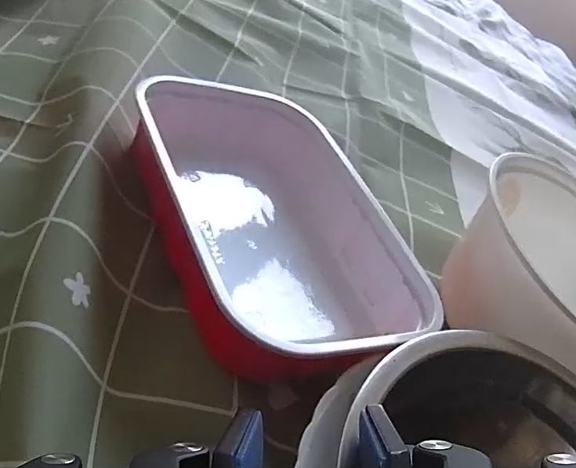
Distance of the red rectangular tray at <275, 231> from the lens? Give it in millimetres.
309 mm.
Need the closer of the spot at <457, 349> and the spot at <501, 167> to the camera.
The closer one is the spot at <457, 349>.
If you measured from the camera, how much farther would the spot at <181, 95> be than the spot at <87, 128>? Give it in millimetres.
The gap is 46 mm.
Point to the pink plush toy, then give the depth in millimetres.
No pink plush toy in view, so I can't say.
